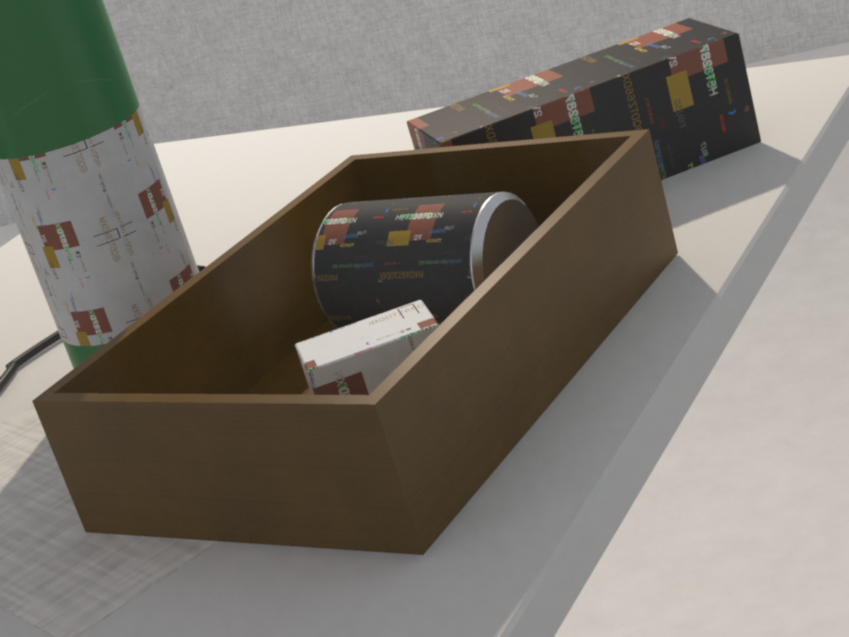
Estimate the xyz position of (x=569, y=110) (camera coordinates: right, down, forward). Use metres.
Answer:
(0.088, -0.127, 1.046)

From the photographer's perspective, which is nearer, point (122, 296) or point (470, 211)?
point (470, 211)

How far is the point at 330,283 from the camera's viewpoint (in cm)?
93.3

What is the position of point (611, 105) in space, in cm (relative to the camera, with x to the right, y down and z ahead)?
(11.5, -13.1, 105.4)

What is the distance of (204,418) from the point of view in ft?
2.52

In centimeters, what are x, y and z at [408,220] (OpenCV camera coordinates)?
(-0.8, -5.2, 91.3)

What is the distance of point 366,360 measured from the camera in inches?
32.01

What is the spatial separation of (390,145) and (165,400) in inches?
22.30

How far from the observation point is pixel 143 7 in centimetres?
453.0

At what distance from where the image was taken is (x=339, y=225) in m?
0.94

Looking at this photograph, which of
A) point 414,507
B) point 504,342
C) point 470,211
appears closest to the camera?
point 414,507

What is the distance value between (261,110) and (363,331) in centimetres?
383.6

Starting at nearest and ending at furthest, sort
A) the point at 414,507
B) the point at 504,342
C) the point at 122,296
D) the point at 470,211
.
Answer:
1. the point at 414,507
2. the point at 504,342
3. the point at 470,211
4. the point at 122,296

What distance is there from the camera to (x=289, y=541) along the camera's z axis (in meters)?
0.78

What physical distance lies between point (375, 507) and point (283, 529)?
57mm

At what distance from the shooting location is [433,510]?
74.8 centimetres

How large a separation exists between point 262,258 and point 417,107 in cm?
361.3

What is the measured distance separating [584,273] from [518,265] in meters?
0.07

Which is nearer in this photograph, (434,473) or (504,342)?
(434,473)

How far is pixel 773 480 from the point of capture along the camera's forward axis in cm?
250.2

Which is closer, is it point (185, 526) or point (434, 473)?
point (434, 473)

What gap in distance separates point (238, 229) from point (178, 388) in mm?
341

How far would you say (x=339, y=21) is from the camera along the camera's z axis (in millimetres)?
4464
